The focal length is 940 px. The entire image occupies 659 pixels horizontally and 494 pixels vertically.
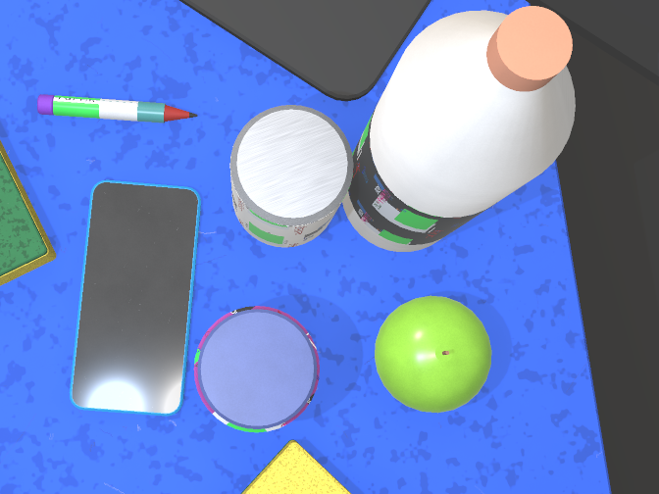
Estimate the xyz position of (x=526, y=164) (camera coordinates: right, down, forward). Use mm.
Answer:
(89, -38, 432)

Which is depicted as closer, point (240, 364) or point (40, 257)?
point (240, 364)

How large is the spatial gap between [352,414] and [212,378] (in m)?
0.14

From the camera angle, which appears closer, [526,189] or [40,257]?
[40,257]

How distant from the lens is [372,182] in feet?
1.78

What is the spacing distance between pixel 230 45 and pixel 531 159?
316mm

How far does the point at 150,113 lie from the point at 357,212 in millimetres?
162

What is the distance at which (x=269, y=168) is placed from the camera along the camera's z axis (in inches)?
22.02

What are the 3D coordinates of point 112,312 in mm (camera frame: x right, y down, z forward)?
(-148, 45, 640)

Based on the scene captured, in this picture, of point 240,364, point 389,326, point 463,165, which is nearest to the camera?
point 463,165

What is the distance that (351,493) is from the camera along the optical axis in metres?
0.65

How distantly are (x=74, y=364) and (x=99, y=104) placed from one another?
0.18 m

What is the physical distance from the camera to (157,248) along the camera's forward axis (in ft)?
2.13

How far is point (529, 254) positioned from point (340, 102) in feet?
0.57

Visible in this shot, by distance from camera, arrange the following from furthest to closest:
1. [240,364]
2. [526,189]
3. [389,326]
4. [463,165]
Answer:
[526,189], [389,326], [240,364], [463,165]

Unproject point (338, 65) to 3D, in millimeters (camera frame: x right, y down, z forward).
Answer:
(7, -130, 675)

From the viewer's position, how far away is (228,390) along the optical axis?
0.55 m

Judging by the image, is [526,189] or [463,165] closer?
[463,165]

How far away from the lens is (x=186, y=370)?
648mm

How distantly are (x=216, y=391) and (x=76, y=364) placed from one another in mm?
137

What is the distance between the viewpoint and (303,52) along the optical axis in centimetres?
67.4

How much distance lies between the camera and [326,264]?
2.186 feet

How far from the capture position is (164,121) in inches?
26.01
